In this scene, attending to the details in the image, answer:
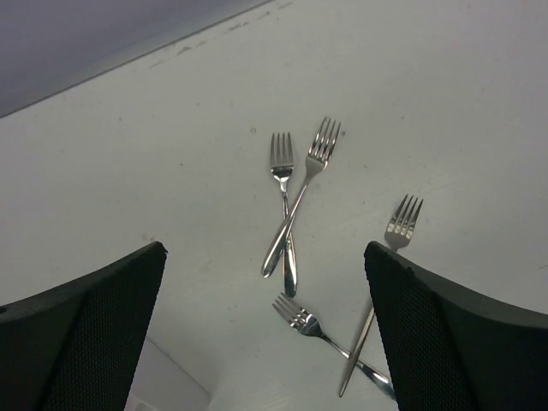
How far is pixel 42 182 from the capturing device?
43.3 centimetres

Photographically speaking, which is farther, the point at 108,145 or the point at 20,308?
the point at 108,145

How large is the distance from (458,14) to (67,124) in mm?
516

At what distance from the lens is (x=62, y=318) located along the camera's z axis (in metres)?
0.079

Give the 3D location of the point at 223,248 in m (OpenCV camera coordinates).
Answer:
(-0.065, 0.047, 0.388)

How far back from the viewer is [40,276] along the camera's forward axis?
41.3 cm

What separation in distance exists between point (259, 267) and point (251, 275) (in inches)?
0.51

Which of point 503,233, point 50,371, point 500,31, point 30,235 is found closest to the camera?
point 50,371

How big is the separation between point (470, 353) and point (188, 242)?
14.08 inches

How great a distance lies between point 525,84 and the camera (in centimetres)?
37.4

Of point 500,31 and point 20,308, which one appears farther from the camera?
point 500,31

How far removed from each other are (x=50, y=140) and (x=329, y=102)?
0.369 metres

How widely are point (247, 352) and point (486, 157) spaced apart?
341 mm

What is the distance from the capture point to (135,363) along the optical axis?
120 millimetres

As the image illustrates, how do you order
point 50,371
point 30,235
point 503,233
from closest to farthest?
point 50,371 < point 503,233 < point 30,235

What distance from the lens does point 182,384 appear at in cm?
34.4

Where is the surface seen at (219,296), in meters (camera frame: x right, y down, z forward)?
(-0.068, 0.101, 0.380)

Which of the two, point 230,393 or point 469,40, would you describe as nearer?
point 230,393

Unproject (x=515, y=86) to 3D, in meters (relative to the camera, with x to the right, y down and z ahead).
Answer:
(0.268, -0.138, 0.374)

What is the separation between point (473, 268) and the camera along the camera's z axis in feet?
1.150

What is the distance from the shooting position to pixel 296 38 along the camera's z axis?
41.9cm

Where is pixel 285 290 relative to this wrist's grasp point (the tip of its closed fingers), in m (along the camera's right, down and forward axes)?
(0.015, 0.067, 0.223)

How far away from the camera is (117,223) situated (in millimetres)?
411

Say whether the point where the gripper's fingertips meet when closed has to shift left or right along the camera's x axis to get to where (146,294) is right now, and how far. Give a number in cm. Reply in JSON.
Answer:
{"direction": "left", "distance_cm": 4.3}

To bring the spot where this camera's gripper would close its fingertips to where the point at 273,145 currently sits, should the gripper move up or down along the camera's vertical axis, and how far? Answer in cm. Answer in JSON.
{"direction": "up", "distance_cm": 9.9}

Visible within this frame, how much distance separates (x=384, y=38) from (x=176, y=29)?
273mm

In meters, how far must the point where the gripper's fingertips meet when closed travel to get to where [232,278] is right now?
0.244
